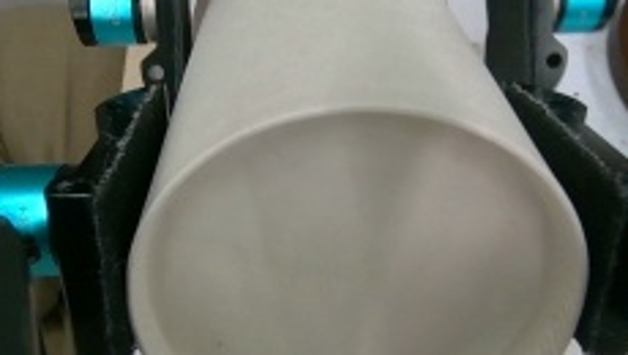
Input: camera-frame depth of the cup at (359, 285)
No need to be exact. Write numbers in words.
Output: Three inches.
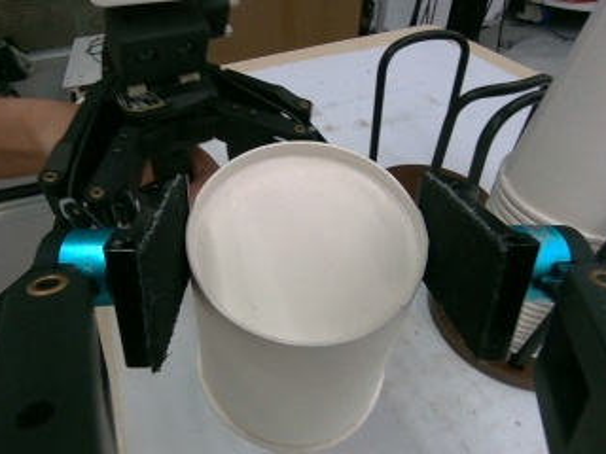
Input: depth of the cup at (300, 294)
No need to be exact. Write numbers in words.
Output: Three inches.
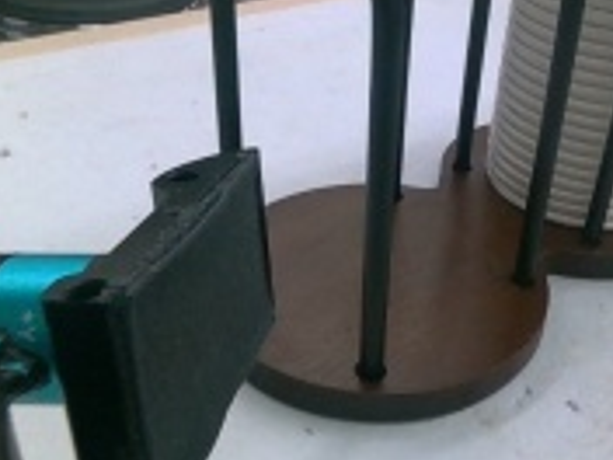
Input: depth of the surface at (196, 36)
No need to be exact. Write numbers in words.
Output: Eighteen inches.
